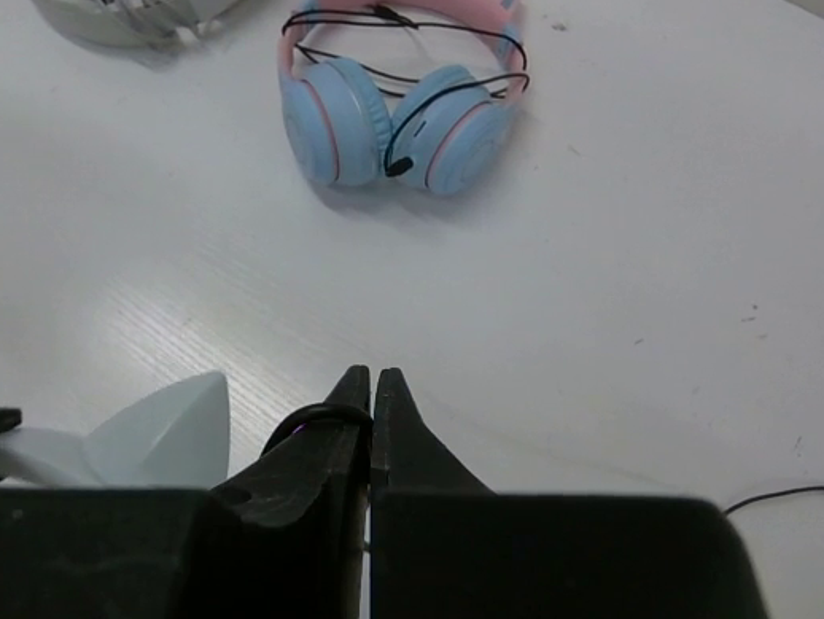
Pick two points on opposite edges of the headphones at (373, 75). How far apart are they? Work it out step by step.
Physical span ≈ 16.6 cm
Edges: (279, 63), (520, 96)
Span in the image = √((520 - 279)² + (96 - 63)²) = 243 px
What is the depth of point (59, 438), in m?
0.202
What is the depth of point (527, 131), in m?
0.468
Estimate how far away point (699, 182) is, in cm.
46.1
